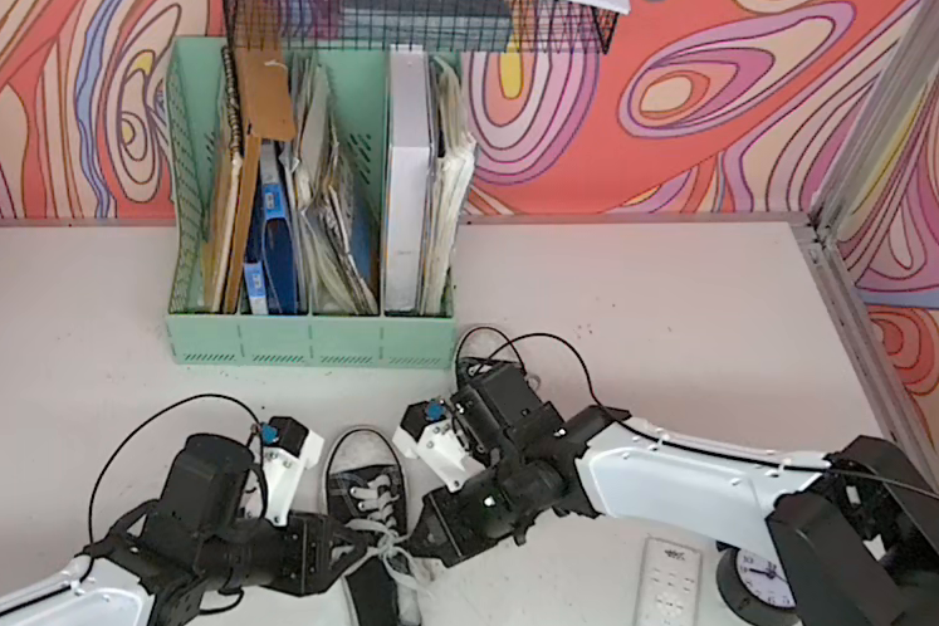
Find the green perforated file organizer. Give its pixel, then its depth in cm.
(195, 336), 104.0 cm
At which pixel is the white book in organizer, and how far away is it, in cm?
(401, 293), 109.8 cm
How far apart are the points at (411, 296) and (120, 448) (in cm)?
44.3
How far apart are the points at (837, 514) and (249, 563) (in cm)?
43.3
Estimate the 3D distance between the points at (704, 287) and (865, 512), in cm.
64.6
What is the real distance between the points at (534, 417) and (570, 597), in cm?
24.8
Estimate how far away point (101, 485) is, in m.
0.742
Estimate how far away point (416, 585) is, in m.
0.869
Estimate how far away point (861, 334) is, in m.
1.161
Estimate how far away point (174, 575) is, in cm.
65.9
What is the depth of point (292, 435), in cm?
81.1
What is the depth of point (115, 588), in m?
0.607
